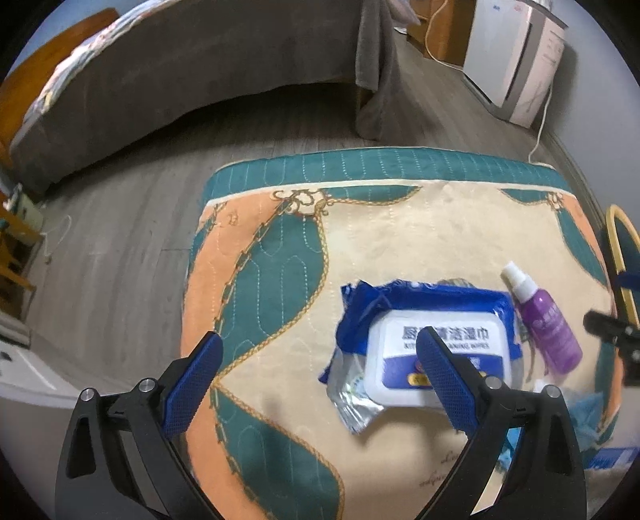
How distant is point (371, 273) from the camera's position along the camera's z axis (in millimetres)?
190

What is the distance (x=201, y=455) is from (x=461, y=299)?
0.23m

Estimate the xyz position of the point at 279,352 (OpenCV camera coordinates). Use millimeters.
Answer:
(-29, 63, 167)

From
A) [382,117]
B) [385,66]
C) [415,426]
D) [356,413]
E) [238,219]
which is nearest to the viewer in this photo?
[356,413]

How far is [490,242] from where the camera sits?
0.634 ft

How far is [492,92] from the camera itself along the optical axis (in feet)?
2.05

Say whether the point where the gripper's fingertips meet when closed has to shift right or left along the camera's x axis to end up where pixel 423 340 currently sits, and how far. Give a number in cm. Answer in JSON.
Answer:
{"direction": "right", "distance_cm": 4.8}

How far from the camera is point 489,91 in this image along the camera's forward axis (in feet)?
2.10

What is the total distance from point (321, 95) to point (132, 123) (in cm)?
65.5

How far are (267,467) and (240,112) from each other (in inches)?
35.35

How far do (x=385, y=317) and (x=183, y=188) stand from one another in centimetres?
62.2

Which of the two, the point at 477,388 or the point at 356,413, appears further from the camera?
the point at 356,413

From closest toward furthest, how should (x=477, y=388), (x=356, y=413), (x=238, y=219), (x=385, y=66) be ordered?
1. (x=477, y=388)
2. (x=356, y=413)
3. (x=238, y=219)
4. (x=385, y=66)

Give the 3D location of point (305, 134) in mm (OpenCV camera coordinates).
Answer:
(-42, -357, 610)

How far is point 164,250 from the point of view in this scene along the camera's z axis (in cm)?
48.4

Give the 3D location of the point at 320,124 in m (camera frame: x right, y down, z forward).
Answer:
(0.000, -0.402, 0.628)

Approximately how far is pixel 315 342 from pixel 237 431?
9.1 centimetres

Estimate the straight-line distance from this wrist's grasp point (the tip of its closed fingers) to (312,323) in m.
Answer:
0.05

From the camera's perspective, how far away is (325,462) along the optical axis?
131 mm

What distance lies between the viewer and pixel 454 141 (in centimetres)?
59.1

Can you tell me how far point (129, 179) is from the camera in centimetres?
61.0

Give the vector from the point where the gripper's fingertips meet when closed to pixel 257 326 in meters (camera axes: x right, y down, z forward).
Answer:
(-0.047, 0.012, 0.044)

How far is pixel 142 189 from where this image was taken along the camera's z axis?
1.896 ft

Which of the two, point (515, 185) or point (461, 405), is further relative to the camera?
point (515, 185)

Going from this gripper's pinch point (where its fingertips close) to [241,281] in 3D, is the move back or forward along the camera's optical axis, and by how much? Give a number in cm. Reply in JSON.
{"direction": "forward", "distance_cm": 5.8}

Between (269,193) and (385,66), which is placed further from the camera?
(385,66)

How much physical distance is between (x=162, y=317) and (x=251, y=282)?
0.36 meters
